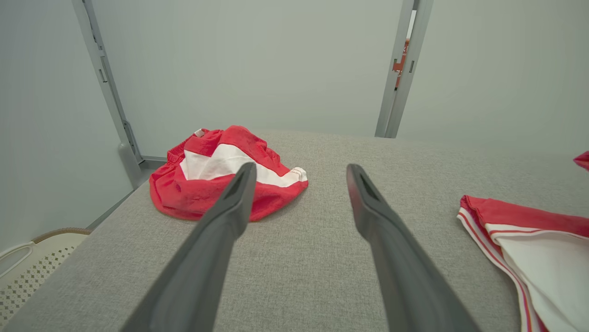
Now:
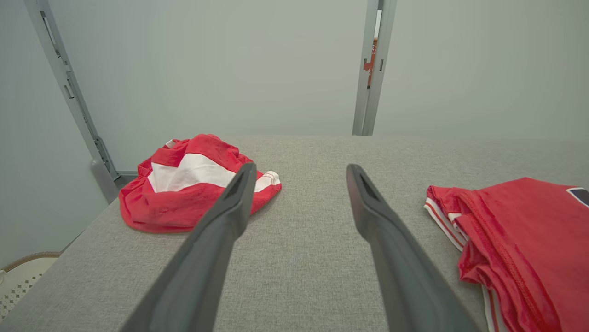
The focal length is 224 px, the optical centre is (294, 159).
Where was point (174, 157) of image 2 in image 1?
[207, 146]
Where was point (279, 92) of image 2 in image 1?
[304, 89]
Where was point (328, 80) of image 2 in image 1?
[355, 78]
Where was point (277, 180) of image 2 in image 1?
[304, 177]
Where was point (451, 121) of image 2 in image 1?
[481, 129]
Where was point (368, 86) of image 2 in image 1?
[395, 88]
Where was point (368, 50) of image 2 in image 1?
[399, 51]
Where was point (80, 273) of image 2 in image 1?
[111, 252]
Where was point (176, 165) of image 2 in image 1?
[209, 154]
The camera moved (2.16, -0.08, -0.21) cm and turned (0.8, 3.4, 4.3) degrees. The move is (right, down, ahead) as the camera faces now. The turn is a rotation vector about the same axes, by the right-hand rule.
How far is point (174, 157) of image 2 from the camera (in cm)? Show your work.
In image 1: (207, 146)
Lens distortion: small
With the camera's turn undone = (207, 146) rotated by (-0.8, -3.4, -4.3) degrees = (191, 156)
Shift in x = 191 − 174 = 17 px
Pixels from centre = 191 − 294 = -103 px
Depth = (focal length × move right − pixels from centre × move ahead) ÷ shift = (224 × 2.16 − (-103) × (-0.21)) ÷ 17 = (483.84 − 21.63) ÷ 17 = 462.21 ÷ 17 = 27.2 cm
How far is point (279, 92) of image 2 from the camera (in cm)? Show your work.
In image 1: (304, 89)
Lens distortion: small
With the camera's turn undone = (304, 89) rotated by (-0.8, -3.4, -4.3) degrees = (286, 92)
Shift in x = 286 − 279 = 7 px, too small to triangulate
Estimated depth ≈ 75.2 cm
